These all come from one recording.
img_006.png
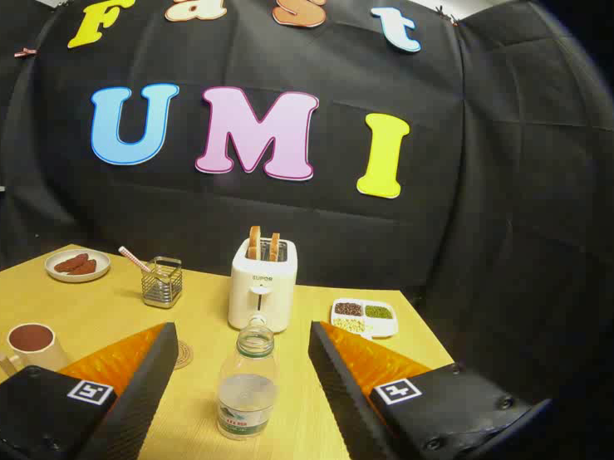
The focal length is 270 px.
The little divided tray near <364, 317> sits 0.579 m from the camera.
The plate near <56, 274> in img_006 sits 0.473 m from the camera.
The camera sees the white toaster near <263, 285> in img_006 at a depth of 0.480 m.
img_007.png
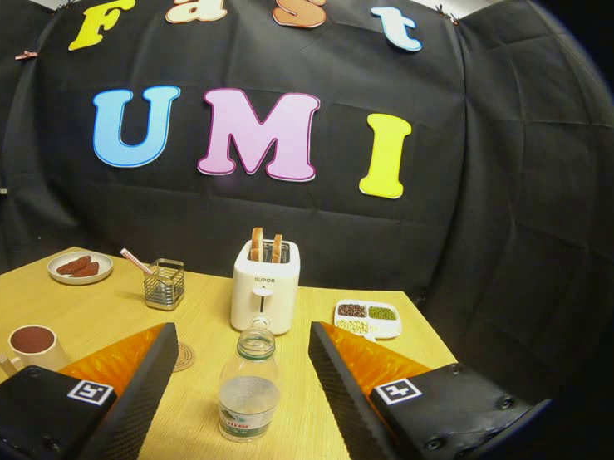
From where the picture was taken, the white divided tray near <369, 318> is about 0.578 m away.
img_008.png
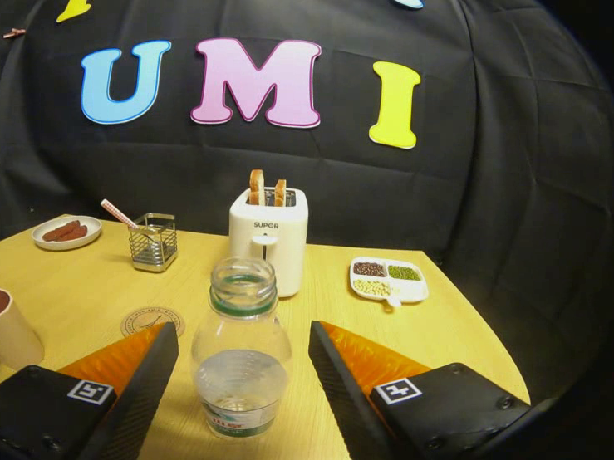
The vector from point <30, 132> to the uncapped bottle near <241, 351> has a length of 1.178 m.
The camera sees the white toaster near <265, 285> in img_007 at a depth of 0.478 m.
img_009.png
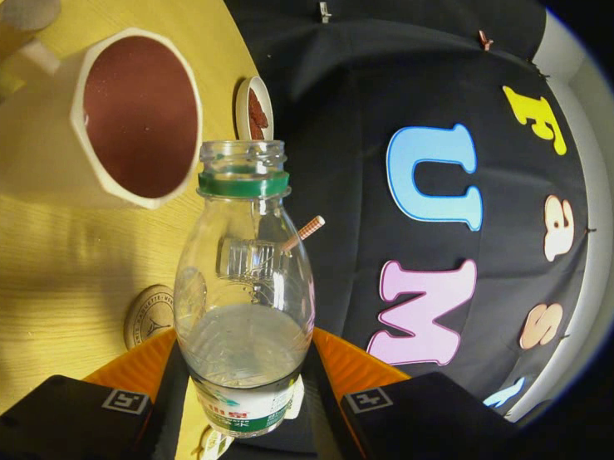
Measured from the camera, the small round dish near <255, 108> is 0.516 m away.
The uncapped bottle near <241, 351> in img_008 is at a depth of 0.119 m.
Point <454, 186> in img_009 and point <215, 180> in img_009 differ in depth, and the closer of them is point <215, 180> in img_009.
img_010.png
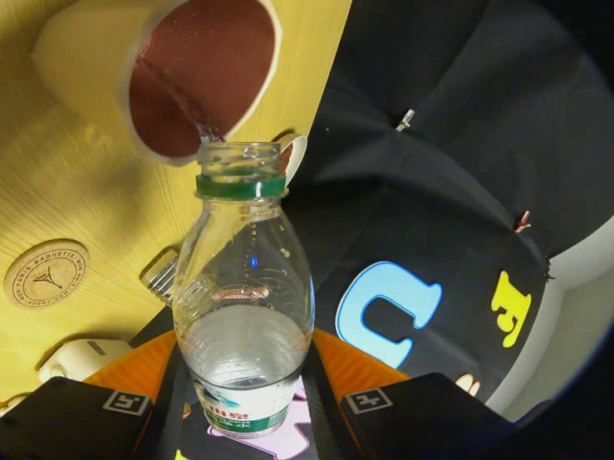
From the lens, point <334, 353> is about 0.115 m away.
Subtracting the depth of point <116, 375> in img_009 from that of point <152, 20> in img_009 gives 0.120 m.
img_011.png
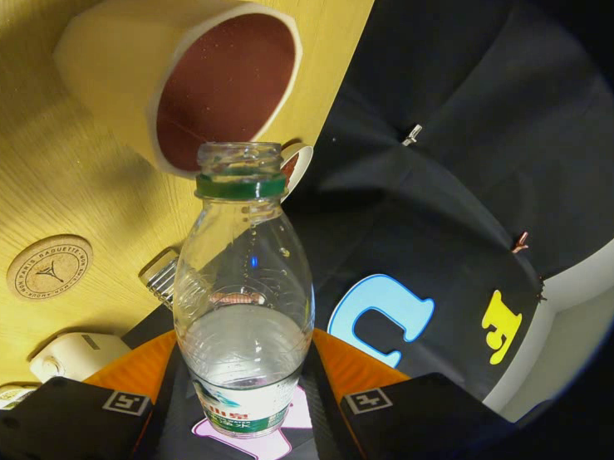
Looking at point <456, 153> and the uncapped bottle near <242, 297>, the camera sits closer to the uncapped bottle near <242, 297>.
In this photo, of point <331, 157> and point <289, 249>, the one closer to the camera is point <289, 249>.
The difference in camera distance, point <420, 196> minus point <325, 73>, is 0.537 m.
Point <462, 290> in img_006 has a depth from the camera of 0.828 m.
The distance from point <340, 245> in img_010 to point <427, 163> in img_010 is 0.545 m.
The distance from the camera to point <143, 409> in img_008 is 0.068 m.
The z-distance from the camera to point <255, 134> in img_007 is 0.739 m.
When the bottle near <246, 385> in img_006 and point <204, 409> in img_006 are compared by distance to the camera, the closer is the bottle near <246, 385> in img_006.
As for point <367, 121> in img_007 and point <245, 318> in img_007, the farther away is point <367, 121> in img_007.
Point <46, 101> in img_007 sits 0.580 m from the camera.
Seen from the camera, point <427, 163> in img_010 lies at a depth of 0.949 m.
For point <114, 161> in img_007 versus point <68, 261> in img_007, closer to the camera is point <68, 261> in img_007.
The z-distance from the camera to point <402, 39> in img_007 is 0.743 m.
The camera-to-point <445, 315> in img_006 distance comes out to 0.865 m.
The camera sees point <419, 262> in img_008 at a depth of 0.628 m.
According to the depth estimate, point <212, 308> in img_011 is 0.090 m from the camera.
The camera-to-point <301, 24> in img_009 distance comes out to 0.713 m.
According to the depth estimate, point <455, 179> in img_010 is 0.942 m from the camera.
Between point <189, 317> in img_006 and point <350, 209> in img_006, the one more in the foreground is point <189, 317> in img_006.
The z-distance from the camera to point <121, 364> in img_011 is 0.083 m.
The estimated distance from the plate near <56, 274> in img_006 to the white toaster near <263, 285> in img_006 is 0.553 m.
